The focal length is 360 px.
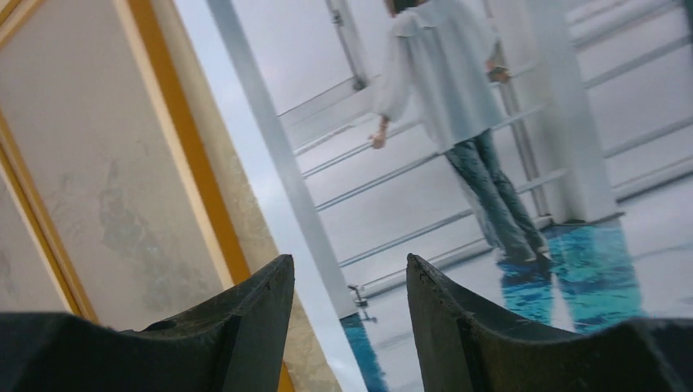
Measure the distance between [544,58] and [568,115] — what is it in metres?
0.03

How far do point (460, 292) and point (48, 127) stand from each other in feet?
1.51

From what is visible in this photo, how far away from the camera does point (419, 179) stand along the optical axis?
20.8cm

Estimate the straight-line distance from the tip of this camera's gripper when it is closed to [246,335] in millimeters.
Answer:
73

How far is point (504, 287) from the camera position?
0.672ft

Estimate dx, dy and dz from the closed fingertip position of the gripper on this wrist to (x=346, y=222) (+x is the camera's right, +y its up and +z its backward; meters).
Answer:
(-0.003, 0.012, -0.091)

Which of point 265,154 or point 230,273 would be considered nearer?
point 265,154

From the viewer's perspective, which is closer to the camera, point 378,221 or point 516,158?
point 516,158

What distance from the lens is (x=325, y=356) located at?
0.29m

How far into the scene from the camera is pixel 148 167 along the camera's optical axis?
0.32 meters

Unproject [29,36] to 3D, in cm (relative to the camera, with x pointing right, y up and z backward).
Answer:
(-31.3, 15.9, -34.0)

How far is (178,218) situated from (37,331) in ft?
1.04

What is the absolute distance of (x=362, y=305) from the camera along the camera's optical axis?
255 millimetres

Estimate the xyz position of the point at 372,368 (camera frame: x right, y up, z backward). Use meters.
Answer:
(0.015, -0.127, -0.268)

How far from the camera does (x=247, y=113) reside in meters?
0.25

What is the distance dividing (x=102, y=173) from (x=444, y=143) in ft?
1.12

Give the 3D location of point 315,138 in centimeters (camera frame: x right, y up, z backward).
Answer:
(-2.5, 4.0, -23.0)

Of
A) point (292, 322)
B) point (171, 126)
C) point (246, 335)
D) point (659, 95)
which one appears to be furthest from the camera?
point (292, 322)

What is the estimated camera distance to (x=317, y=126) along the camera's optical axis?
226 mm

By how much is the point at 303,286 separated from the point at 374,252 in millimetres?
73

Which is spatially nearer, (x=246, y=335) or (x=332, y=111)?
(x=246, y=335)

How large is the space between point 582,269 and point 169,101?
0.969 feet

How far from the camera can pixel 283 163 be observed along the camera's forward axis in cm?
24.8

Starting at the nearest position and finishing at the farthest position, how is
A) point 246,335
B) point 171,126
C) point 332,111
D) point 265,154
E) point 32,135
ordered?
1. point 246,335
2. point 332,111
3. point 265,154
4. point 171,126
5. point 32,135

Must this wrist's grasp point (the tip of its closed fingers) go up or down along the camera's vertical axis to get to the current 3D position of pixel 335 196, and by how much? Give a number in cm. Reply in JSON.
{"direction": "up", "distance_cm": 2.9}

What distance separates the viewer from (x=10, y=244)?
514mm

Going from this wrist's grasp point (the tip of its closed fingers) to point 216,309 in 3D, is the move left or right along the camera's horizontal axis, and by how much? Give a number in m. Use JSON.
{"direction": "left", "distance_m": 0.031}
